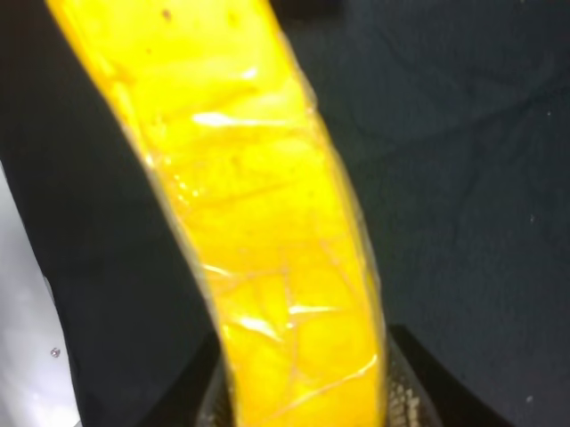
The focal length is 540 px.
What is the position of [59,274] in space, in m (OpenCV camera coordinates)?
(-0.143, 0.038, 0.344)

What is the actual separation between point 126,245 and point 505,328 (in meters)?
0.238

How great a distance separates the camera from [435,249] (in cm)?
33.0

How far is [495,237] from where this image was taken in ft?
1.076

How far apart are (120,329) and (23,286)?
7.0 centimetres

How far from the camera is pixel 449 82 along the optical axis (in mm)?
322

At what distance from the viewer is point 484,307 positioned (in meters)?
0.331

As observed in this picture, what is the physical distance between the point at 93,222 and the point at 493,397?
26.9 cm

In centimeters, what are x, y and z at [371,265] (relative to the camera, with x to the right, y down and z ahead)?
(5.2, 3.1, 33.2)

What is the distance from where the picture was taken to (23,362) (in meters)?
0.356

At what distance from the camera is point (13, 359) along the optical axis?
1.169ft

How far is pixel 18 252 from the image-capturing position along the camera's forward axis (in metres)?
0.349

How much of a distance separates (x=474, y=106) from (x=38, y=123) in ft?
0.864

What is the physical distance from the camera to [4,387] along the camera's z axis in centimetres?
35.8

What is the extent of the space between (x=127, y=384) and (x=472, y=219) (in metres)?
0.237

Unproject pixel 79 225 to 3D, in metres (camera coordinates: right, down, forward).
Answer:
(-0.129, 0.007, 0.340)

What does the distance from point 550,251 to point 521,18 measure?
13.8 centimetres

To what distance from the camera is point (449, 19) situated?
12.60 inches
